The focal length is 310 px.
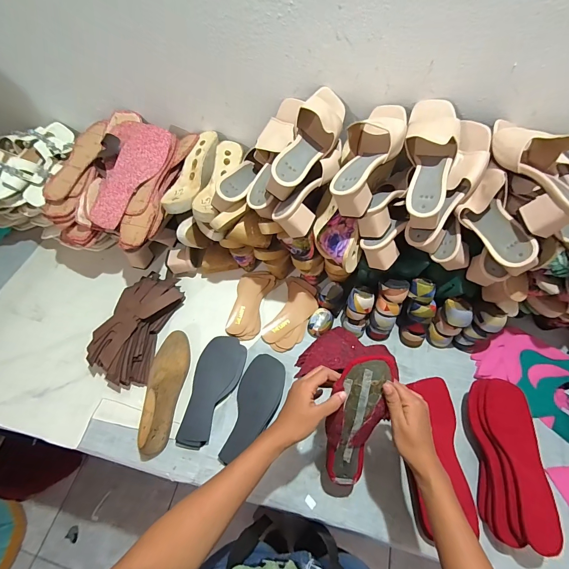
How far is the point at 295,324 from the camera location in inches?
28.43

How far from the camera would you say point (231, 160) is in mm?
719

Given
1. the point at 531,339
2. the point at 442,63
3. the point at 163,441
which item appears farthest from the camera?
the point at 531,339

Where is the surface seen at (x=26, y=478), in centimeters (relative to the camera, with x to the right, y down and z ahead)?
(-102.4, 77.0, 124.4)

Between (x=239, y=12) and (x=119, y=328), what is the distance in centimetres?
62.5

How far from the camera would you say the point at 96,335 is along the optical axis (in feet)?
2.181

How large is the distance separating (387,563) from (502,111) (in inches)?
52.53

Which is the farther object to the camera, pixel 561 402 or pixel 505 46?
pixel 561 402

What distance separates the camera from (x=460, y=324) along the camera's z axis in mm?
621

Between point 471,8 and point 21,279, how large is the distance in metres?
1.089

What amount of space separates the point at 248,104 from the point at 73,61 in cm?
43.8

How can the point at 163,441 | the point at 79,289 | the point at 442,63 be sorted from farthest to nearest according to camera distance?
the point at 79,289 > the point at 163,441 > the point at 442,63

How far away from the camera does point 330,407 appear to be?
44.2cm

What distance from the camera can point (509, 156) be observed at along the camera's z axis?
0.492 m

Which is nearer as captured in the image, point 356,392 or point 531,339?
point 356,392

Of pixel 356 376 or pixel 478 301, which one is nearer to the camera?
pixel 356 376

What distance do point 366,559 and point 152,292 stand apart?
3.749 feet

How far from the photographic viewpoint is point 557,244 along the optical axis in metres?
0.522

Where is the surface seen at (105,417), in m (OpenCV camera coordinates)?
(-0.356, 0.265, 0.626)

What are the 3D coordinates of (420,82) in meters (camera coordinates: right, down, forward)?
(0.239, -0.354, 0.550)

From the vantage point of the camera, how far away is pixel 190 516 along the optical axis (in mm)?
344

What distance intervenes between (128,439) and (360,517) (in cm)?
44.8

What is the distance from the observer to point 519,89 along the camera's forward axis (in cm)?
51.8
